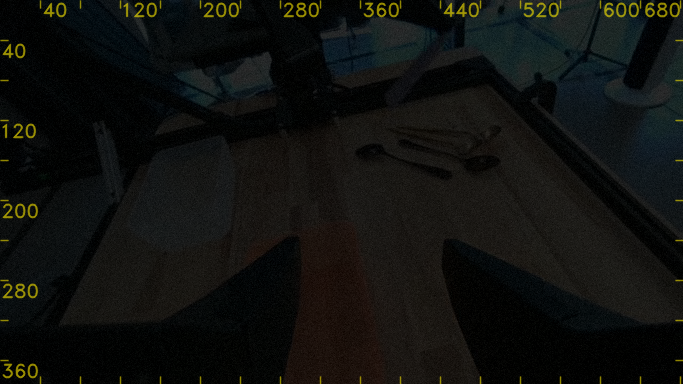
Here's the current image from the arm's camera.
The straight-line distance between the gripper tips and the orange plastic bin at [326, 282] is 12.9 inches.
